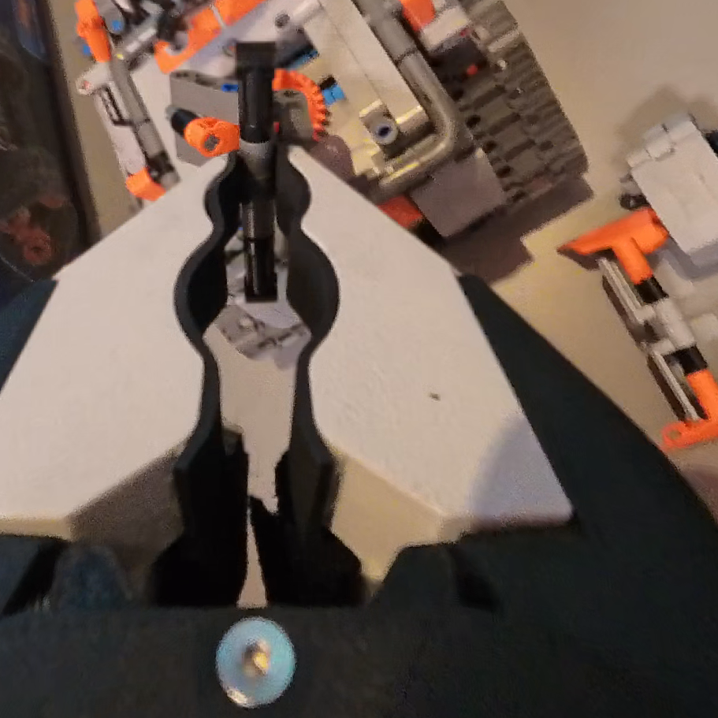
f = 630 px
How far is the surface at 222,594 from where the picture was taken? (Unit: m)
about 0.308 m
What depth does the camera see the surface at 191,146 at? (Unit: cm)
about 15.8 cm
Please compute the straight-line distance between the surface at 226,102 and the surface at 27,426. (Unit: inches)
about 3.9 in
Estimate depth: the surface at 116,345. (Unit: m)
about 0.080 m
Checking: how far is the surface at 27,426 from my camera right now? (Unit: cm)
about 7.0 cm
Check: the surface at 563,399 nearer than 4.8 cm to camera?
no
